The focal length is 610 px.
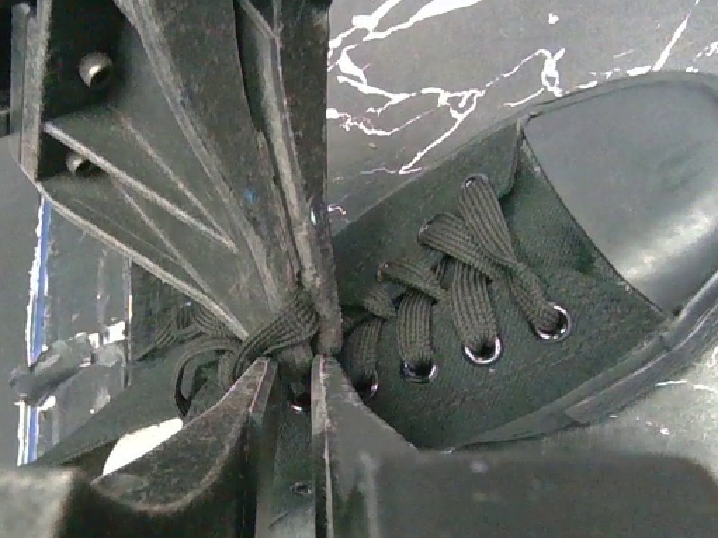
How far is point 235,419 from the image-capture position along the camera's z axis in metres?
0.099

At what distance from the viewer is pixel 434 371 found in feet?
0.500

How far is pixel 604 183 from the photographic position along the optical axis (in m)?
0.154

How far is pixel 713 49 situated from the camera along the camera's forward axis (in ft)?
0.635

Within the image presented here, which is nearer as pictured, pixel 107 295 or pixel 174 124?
pixel 174 124

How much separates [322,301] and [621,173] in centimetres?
7.9

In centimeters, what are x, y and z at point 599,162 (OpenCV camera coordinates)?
(6.0, -2.6, 15.7)

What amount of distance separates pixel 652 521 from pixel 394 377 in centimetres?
12.5

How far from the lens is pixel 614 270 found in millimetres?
146

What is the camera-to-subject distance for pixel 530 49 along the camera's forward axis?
8.78 inches

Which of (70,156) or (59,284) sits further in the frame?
(59,284)

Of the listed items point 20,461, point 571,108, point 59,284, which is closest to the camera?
point 571,108

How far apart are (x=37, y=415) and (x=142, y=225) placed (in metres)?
0.202

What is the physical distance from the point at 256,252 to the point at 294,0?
0.049 meters

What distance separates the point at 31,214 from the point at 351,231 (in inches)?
9.42

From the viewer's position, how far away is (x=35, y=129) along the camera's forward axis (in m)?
0.125

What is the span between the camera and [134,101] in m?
0.125

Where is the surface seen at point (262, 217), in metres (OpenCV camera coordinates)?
(-0.020, -0.010, 0.123)

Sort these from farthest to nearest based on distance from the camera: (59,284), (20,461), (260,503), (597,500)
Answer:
(59,284)
(20,461)
(260,503)
(597,500)

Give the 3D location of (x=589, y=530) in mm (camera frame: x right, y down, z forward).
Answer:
(12, 13, 31)

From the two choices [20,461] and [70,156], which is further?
[20,461]

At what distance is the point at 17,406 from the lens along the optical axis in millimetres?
300
